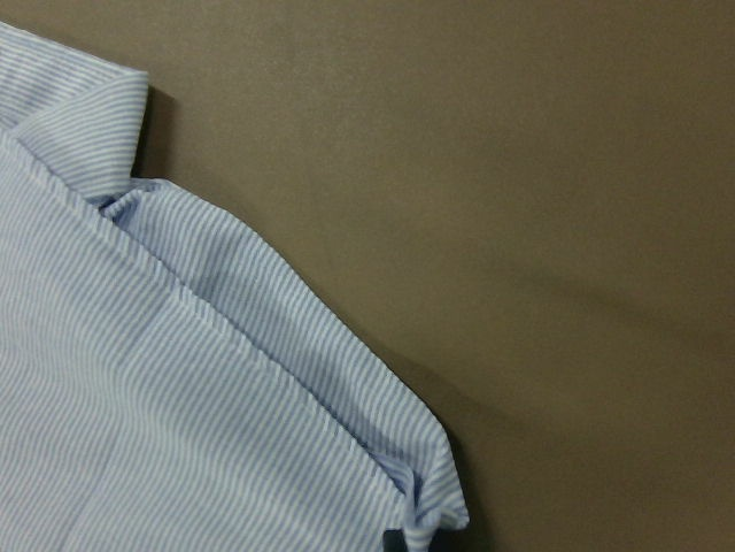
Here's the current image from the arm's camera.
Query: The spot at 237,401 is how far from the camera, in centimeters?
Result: 17.3 cm
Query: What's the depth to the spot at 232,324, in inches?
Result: 7.1 in
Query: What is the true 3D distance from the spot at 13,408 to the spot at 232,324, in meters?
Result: 0.099 m
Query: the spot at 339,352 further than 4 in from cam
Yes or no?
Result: yes
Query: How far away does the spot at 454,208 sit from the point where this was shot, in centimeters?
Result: 17.0 cm
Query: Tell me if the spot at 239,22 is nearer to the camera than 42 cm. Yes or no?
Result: yes
